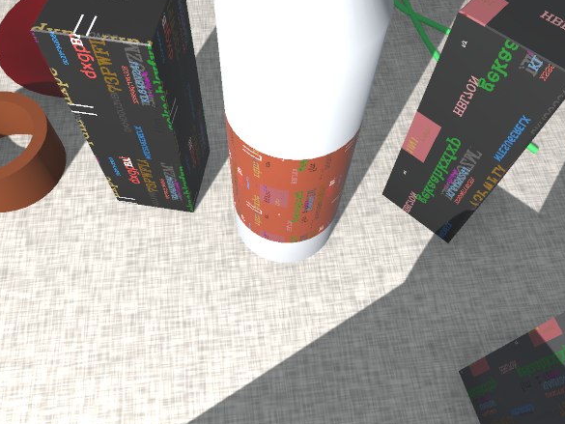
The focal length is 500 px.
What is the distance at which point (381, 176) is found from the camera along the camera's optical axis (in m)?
0.47

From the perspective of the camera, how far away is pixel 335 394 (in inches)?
14.81

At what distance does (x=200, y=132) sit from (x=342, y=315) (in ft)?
0.64

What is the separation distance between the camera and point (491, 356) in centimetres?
33.3

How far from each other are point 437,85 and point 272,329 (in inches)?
8.68

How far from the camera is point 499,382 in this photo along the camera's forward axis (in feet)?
1.08

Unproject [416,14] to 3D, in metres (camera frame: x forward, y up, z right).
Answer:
(0.572, 0.226, 0.154)

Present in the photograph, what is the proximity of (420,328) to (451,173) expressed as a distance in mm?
128

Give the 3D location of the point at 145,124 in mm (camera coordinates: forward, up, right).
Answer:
(338, 60, -94)

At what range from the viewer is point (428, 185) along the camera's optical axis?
40.5cm

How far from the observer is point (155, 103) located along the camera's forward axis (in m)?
0.32

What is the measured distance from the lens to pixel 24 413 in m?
0.36

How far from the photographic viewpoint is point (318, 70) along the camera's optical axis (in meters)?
0.23

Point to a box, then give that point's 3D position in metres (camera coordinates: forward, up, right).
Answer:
(498, 91), at (0.299, 0.072, 0.129)

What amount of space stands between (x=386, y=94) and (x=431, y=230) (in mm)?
161
